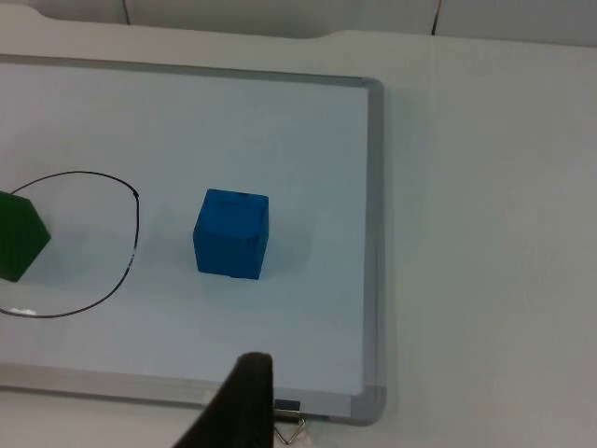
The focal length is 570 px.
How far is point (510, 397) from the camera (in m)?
0.395
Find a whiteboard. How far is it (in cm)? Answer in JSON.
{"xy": [179, 133], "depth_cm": 56.7}
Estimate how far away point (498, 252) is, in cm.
47.6
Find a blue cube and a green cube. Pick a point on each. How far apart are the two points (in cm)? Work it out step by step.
Blue cube: at (230, 233), depth ≈ 41.7 cm
Green cube: at (23, 232), depth ≈ 44.2 cm
Offset in the image plane ≈ 16.2 cm
Depth offset = 44.2 − 41.7 = 2.5 cm
Total distance = √(offset in the image plane² + depth offset²) = √(16.2² + 2.5²) = 16.4 cm
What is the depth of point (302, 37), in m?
0.729
